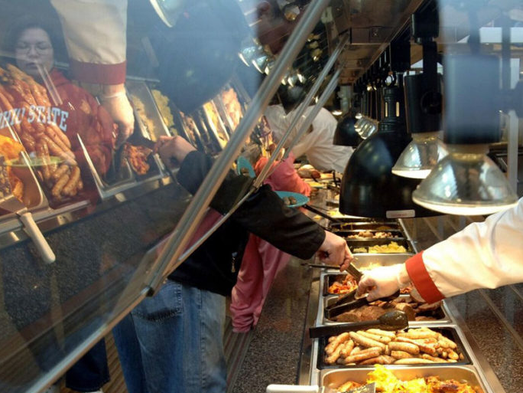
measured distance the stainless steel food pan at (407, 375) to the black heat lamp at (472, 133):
0.9 metres
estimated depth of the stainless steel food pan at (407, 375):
2.4 metres
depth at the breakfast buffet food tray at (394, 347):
2.5 metres
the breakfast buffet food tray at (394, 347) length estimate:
0.5 metres
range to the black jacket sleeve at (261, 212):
2.9 metres
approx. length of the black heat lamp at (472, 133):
0.4 metres
